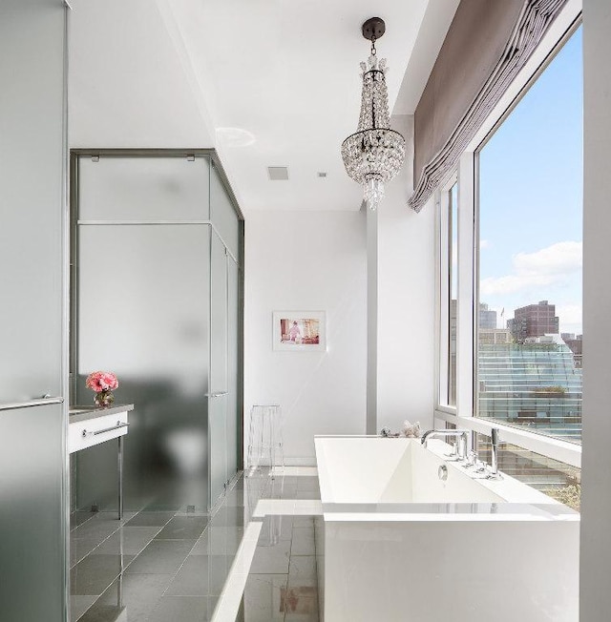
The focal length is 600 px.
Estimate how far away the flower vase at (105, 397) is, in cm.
374.8
